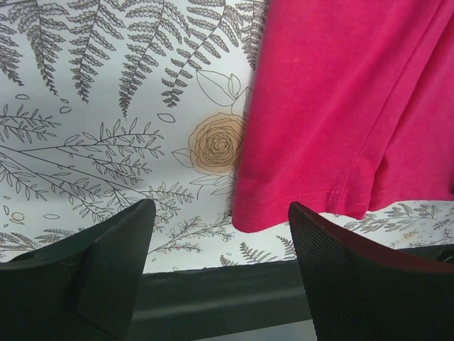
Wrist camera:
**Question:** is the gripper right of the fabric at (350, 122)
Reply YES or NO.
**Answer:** NO

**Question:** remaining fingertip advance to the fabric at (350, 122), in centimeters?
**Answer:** approximately 4.6 centimeters

